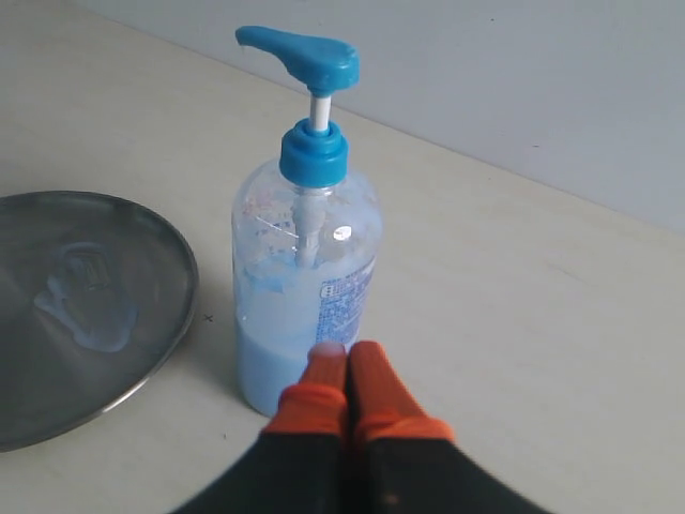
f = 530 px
The camera sees the point at (x=151, y=65) at a depth of 74 cm.
Along the camera's viewing axis, the point at (x=510, y=67) is 57 cm out.
Behind the point at (x=358, y=187), at a greater camera distance, sits the point at (x=19, y=145), by 29 cm.
The point at (x=397, y=125) is at a depth of 68 cm.
The point at (x=441, y=320) has a depth from the camera of 46 cm.
Seen from the camera, the point at (x=324, y=437) lies at a depth of 8 cm.
The estimated distance from the point at (x=151, y=65) to the point at (x=358, y=187) is 57 cm.
